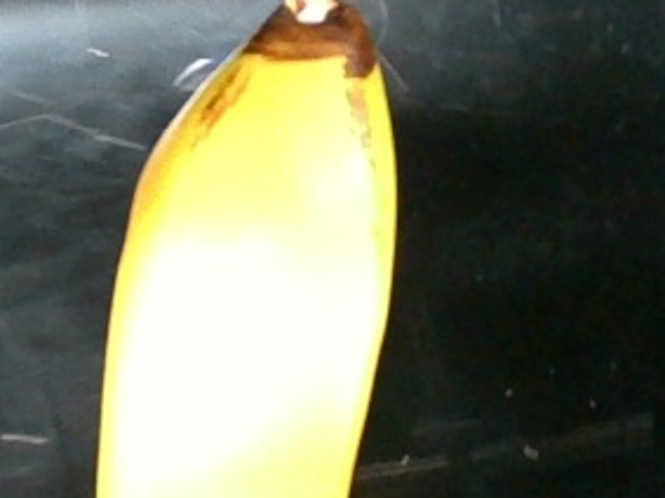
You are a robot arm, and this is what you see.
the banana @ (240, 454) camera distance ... 4.5 inches
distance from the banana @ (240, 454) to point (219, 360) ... 0.5 inches
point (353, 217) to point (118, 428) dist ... 1.6 inches
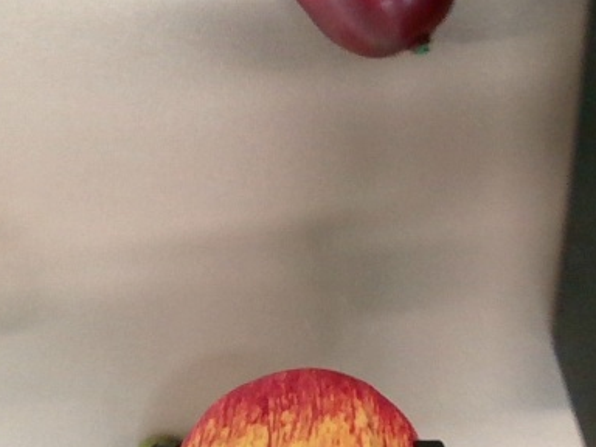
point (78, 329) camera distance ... 12.0 inches
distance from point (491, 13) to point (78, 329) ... 9.4 inches
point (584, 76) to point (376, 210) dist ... 3.9 inches
